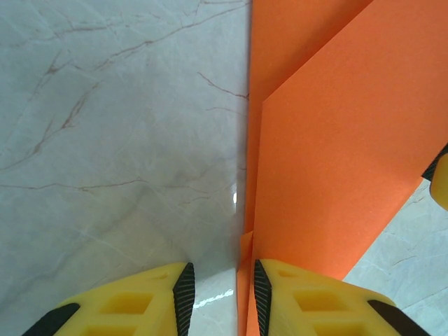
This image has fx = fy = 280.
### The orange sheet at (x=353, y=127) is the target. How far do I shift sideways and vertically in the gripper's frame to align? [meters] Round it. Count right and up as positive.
[+0.05, +0.04]

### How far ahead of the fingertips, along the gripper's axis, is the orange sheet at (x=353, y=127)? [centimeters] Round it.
3

